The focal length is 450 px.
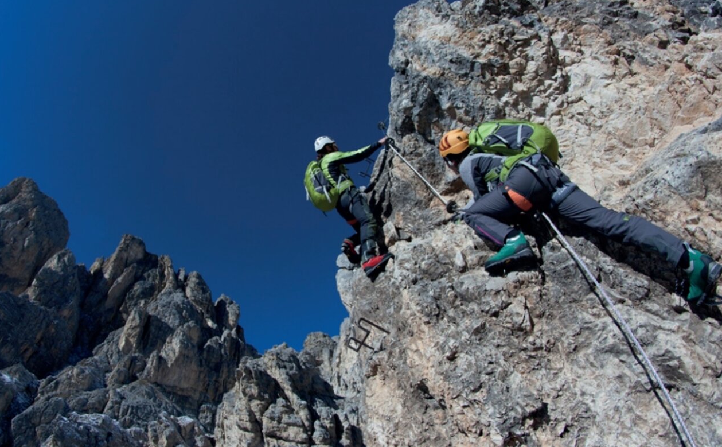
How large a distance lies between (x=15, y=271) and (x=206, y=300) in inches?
1177

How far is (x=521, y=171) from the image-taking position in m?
5.16

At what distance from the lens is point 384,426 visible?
18.7 feet

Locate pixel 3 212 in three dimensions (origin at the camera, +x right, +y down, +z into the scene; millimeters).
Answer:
(-59472, -1802, 73557)

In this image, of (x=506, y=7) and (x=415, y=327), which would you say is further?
(x=506, y=7)

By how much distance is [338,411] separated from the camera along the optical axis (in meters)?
43.7

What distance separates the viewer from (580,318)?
15.5ft

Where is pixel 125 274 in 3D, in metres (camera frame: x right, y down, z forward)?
(-40.52, 8.81, 76.40)

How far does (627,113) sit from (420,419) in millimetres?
5099

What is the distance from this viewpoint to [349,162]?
8.18 meters

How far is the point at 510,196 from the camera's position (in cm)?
514

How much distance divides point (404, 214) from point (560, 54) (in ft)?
12.6

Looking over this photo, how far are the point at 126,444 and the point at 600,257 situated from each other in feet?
114

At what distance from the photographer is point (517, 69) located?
7.60 m

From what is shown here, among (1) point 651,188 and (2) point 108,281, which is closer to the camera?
(1) point 651,188

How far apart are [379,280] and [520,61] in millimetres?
4415

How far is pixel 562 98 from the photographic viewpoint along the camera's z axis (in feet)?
23.7

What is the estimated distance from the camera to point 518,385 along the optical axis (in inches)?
183

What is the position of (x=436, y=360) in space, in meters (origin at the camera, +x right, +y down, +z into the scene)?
(0.88, 1.60, 5.24)

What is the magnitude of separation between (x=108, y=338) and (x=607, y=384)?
76161 mm

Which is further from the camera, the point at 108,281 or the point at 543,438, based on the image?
the point at 108,281

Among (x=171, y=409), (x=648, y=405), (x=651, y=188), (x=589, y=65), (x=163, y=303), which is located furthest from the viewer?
(x=163, y=303)

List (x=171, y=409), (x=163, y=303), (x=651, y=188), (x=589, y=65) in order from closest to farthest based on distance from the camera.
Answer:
(x=651, y=188), (x=589, y=65), (x=171, y=409), (x=163, y=303)
